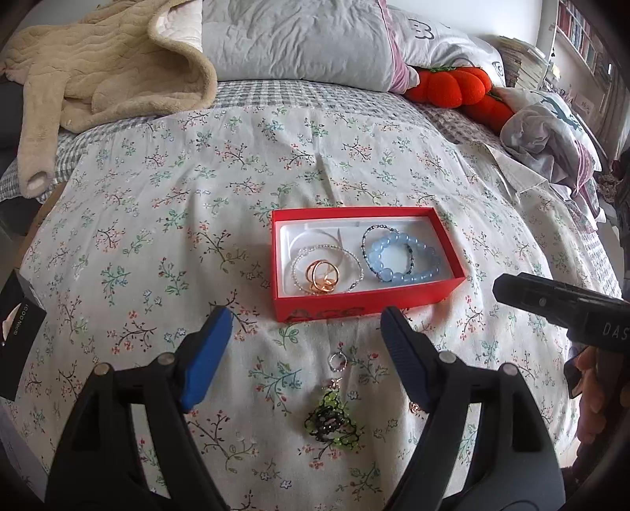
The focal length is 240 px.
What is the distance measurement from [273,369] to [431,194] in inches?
13.29

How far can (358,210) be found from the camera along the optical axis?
23.7cm

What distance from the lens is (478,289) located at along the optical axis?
246 mm

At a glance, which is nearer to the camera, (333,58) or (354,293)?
(354,293)

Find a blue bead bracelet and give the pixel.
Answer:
(398,260)

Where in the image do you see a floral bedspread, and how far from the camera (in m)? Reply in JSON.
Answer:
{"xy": [221, 189], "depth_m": 0.330}

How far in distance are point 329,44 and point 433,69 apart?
0.404 metres

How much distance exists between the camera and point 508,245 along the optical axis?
301mm

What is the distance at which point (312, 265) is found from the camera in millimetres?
222

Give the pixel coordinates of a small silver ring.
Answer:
[337, 362]

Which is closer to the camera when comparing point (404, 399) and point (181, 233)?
point (404, 399)

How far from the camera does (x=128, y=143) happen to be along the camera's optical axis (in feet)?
1.197

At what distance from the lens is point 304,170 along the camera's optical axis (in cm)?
37.3

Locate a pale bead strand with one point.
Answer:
(359,263)

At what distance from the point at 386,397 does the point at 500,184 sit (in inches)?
20.51

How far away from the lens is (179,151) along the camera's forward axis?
14.94 inches

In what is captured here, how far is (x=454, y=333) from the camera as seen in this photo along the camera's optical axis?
21.1 centimetres

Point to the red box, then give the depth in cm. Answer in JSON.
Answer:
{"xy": [366, 305], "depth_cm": 20.4}

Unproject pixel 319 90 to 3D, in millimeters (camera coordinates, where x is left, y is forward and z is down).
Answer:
(-41, 555, -423)

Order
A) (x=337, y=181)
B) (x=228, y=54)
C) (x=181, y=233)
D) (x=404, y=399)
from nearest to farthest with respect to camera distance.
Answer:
(x=404, y=399), (x=181, y=233), (x=337, y=181), (x=228, y=54)

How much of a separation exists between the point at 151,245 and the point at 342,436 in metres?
0.288

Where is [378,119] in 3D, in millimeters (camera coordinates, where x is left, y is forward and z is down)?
(-150, 426, -261)
